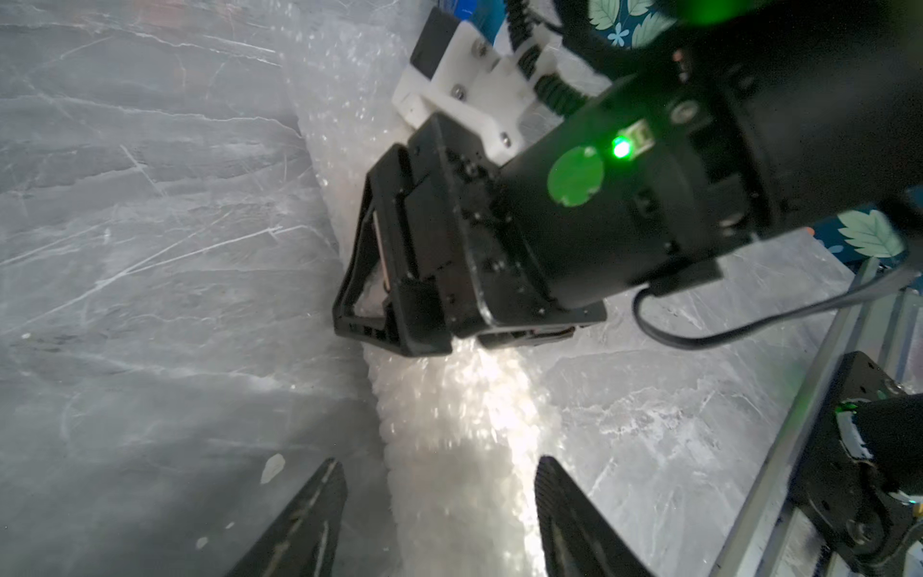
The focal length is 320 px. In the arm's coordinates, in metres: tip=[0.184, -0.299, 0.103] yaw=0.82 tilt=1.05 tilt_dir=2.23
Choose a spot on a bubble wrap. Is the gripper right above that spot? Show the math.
Bubble wrap: at (449, 409)
Where the gripper would land: (402, 486)
Gap right in the picture ≈ 0.007 m
Gap up in the picture ≈ 0.023 m
Picture right, in the arm's axes = (cos(yaw), sin(yaw)) = (cos(0.82), sin(0.82)) = (0.682, 0.731)
Picture up, in the arm's axes = (-sin(yaw), cos(yaw)) = (-0.731, 0.682)
Move = gap right · picture right + gap up · picture up = 0.007 · (0.682, 0.731) + 0.023 · (-0.731, 0.682) = (-0.012, 0.021) m
Target = tip + move = (0.184, -0.299) + (-0.012, 0.021) = (0.172, -0.278) m
Distance to move = √((-0.012)² + 0.021²) = 0.024 m
Lined up (within 0.02 m)? 0.024 ≥ 0.02, so no
